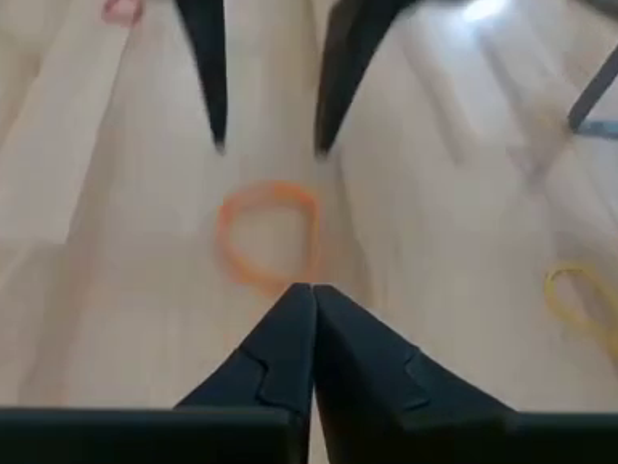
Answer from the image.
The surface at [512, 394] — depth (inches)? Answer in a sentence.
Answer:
In camera coordinates, the surface at [512, 394] has a depth of 9.0 in.
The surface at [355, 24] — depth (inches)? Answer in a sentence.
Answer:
In camera coordinates, the surface at [355, 24] has a depth of 8.1 in.
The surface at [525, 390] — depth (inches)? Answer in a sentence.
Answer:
In camera coordinates, the surface at [525, 390] has a depth of 9.1 in.
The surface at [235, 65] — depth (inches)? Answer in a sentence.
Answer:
In camera coordinates, the surface at [235, 65] has a depth of 13.8 in.
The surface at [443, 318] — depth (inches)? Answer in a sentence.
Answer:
In camera coordinates, the surface at [443, 318] has a depth of 9.7 in.
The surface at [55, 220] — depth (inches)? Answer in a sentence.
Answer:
In camera coordinates, the surface at [55, 220] has a depth of 9.3 in.
